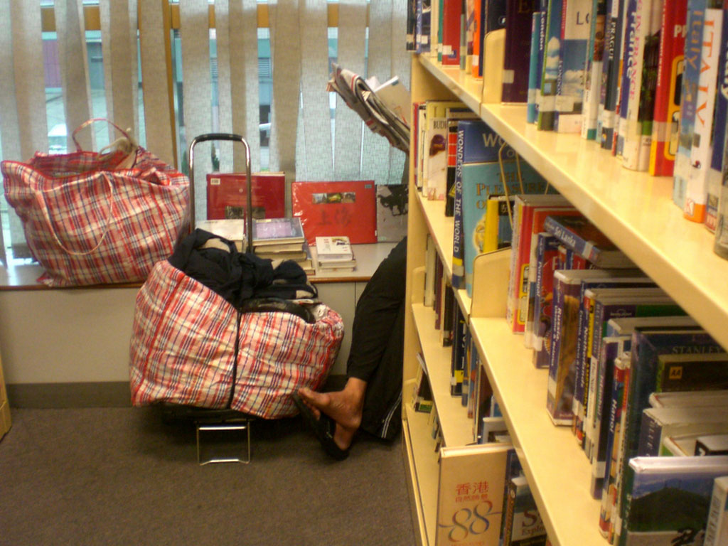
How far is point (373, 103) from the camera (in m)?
2.139
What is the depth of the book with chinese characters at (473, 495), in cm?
109.6
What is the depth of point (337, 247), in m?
2.561
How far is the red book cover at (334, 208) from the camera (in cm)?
279.3
